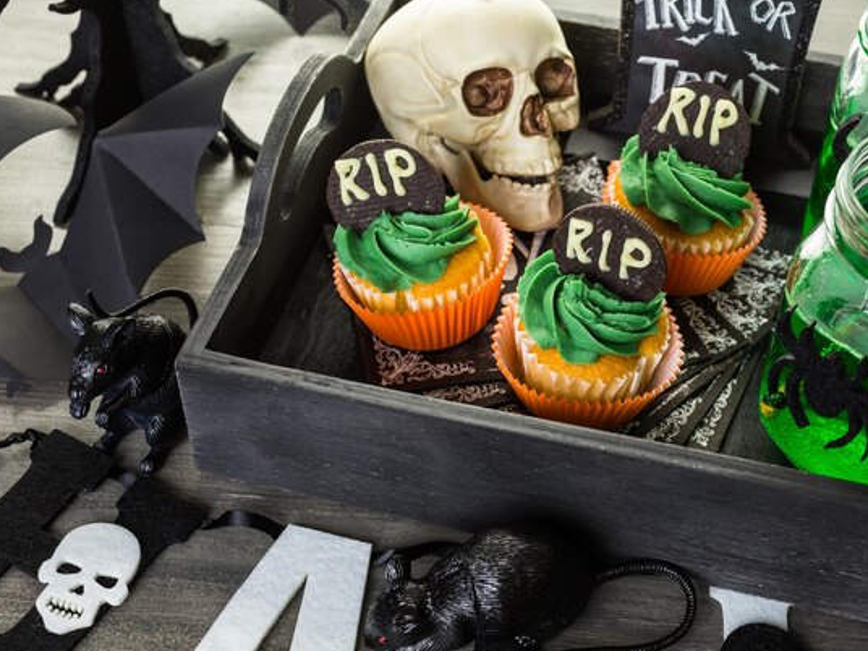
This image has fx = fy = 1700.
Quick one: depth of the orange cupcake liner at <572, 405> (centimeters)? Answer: 65.5 centimeters.
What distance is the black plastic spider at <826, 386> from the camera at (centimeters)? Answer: 59.3 centimeters.
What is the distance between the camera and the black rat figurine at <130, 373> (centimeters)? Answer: 66.1 centimeters.
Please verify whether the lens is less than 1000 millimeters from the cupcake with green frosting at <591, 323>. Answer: Yes.
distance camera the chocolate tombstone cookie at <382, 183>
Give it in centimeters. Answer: 66.3 centimeters.
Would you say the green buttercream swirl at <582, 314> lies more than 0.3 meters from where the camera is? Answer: Yes.
